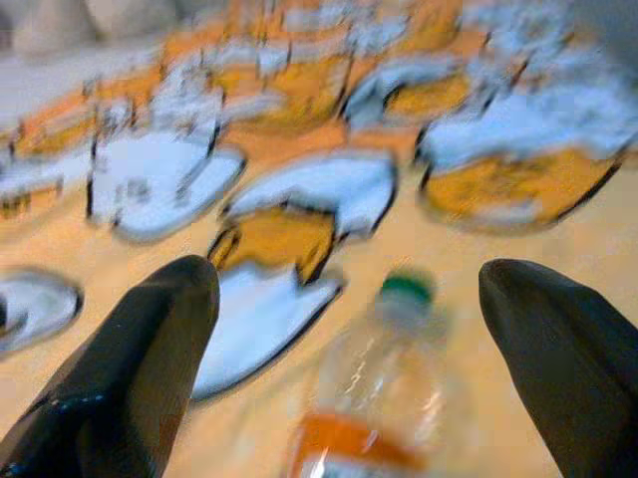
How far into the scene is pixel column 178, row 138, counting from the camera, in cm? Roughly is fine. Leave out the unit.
47

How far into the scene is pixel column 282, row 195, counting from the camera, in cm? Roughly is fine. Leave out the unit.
34

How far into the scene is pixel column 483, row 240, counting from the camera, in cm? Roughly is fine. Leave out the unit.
26

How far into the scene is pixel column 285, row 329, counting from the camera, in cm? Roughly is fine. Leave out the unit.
23

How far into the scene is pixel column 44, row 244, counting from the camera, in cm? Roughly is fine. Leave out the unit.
35

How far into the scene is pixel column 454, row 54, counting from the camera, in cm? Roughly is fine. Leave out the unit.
54

